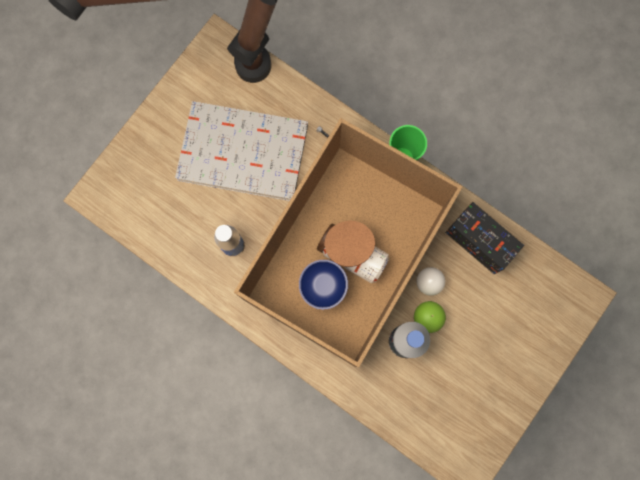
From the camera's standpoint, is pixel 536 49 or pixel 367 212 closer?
pixel 367 212

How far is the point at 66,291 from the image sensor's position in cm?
223.2

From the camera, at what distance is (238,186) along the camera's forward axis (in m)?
1.478

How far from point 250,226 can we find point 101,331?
3.101 ft

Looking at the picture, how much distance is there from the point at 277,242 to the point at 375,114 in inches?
40.41

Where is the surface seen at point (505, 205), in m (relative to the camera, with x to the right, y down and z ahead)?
(0.584, -0.109, 2.274)

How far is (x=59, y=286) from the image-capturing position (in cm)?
223.5

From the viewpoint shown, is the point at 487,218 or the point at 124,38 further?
the point at 124,38

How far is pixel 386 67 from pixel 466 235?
1099mm

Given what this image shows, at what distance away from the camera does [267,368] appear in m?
2.192

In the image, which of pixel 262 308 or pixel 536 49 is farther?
pixel 536 49

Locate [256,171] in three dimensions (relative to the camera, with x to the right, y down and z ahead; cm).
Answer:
(-13.0, -14.1, 148.3)

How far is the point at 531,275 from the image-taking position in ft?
4.826

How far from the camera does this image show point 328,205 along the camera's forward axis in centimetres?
149.3

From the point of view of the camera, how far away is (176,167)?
151.0 centimetres

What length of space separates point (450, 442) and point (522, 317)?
0.288 m

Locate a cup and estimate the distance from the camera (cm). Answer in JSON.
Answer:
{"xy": [409, 141], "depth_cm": 147.1}

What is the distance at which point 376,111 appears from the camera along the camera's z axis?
2.326m
